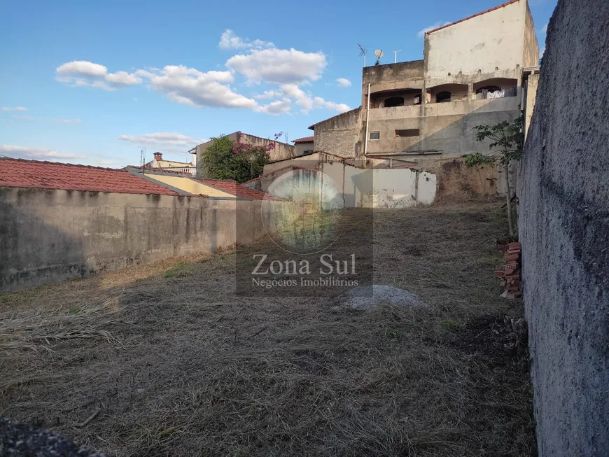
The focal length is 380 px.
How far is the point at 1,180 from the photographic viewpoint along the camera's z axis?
266 inches

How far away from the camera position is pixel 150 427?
8.41ft

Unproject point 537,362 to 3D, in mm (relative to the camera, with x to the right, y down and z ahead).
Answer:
(1498, 865, 2453)

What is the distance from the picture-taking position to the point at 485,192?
15172 millimetres

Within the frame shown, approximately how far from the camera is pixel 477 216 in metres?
11.3

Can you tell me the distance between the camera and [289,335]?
4227 millimetres

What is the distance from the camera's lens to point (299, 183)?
50.3ft

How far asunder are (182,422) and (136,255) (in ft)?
23.5

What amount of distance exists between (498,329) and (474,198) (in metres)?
12.3

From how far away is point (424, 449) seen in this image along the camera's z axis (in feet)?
7.53

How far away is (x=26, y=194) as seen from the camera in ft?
22.7

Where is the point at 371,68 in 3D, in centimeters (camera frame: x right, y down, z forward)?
(369, -882, 2106)

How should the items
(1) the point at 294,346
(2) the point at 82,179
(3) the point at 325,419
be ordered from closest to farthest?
(3) the point at 325,419
(1) the point at 294,346
(2) the point at 82,179

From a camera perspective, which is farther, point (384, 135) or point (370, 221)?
point (384, 135)

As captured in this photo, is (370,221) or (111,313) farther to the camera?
(370,221)

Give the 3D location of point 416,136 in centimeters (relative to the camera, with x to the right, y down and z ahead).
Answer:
(576, -477, 1967)

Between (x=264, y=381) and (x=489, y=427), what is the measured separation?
169 centimetres

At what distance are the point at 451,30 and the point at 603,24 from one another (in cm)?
2113

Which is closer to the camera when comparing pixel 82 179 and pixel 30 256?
pixel 30 256

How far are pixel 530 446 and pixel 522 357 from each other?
45.9 inches

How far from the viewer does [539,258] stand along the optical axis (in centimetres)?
262

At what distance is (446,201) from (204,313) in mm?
12056

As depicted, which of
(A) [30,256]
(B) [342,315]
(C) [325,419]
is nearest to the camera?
(C) [325,419]
